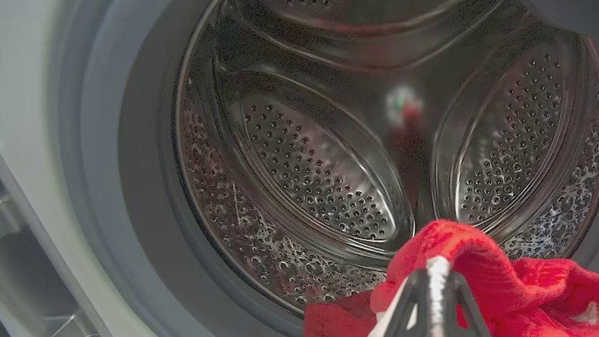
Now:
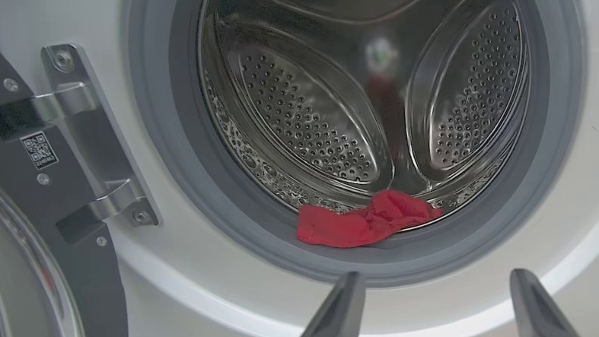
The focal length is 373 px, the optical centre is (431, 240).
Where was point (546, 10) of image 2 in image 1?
out of view
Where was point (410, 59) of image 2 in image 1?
[437, 110]
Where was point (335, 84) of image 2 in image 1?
[349, 137]
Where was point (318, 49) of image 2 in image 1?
[331, 98]
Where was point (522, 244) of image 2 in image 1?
out of view
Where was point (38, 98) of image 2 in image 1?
out of view
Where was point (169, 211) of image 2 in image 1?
out of view
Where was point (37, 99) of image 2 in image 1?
out of view
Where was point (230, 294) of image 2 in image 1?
out of view
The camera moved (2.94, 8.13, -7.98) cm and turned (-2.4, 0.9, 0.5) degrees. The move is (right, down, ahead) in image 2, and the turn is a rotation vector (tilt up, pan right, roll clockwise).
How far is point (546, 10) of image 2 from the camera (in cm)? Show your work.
Match in image 1: out of view, so can't triangulate
Estimated depth ≈ 24.8 cm
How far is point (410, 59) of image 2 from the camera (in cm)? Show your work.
Match in image 1: (437, 110)
Lens distortion: small
With the camera's turn undone = (437, 110) rotated by (2.4, -0.9, -0.5) degrees = (430, 92)
Disparity in y = 92 - 59 = 33 px
Pixels from centre = 92 - 240 = -148 px
Depth = (focal length × move down - pixels from centre × move ahead) / disparity = (373 × 8.13 - (-148) × (-7.98)) / 33 = (3032.49 - 1181.04) / 33 = 1851.45 / 33 = 56.1 cm
